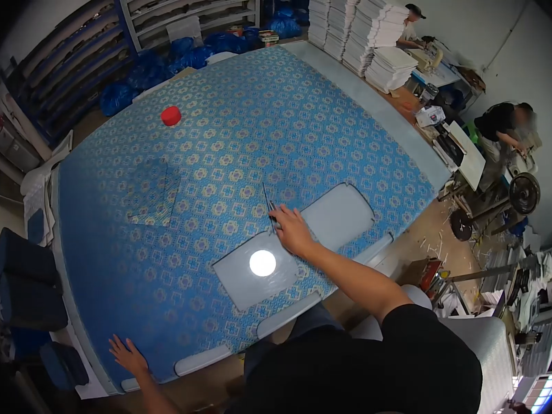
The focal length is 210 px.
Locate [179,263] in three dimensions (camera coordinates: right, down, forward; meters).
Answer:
(-0.294, 0.171, 0.583)

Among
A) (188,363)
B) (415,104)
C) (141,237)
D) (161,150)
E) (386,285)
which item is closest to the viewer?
(386,285)

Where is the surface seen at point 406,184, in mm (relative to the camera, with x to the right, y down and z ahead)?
(487, -83, 686)

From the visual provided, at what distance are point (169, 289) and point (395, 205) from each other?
789mm

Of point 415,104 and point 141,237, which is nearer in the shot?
point 141,237

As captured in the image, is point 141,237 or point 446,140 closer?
point 141,237

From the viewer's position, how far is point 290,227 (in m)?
0.547

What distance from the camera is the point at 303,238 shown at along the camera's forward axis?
52.8 centimetres

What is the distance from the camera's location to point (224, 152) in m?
0.718

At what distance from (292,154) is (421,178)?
1.726 ft

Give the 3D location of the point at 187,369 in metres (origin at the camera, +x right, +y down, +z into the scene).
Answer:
(-0.284, 0.508, 0.474)

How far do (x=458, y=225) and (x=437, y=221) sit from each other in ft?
0.905

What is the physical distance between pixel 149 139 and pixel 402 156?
1.047 metres

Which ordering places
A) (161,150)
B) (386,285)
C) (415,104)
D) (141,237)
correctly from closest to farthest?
(386,285), (141,237), (161,150), (415,104)

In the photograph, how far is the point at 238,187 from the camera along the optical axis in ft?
2.201

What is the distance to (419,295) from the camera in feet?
3.333

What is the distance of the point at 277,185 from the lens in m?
0.673

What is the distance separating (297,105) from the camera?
2.644 feet

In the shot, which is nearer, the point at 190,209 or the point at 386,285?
the point at 386,285

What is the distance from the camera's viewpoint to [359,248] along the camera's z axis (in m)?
0.611

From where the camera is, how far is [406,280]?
1205 millimetres

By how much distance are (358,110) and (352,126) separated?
110 mm

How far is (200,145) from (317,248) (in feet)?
1.801
